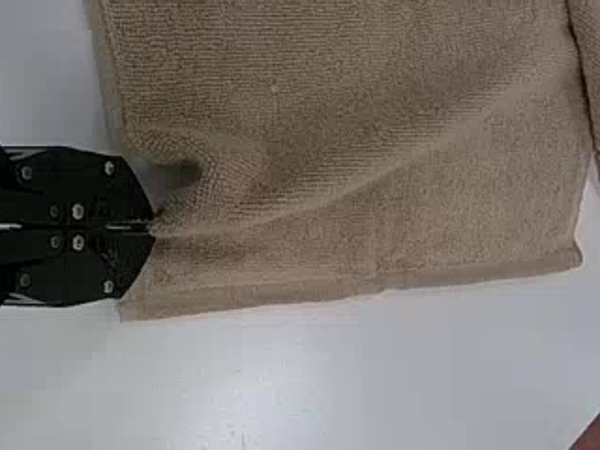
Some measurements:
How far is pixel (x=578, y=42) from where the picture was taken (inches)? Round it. 11 inches from the camera.
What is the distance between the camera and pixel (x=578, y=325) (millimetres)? The depth is 347 millimetres.
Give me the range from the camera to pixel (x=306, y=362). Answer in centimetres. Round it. It's roughly 26 centimetres from the lens.
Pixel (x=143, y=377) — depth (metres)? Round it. Roughly 0.22 metres.
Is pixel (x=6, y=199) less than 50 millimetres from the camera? no
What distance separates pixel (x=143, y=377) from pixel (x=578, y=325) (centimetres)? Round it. Close to 34 centimetres.
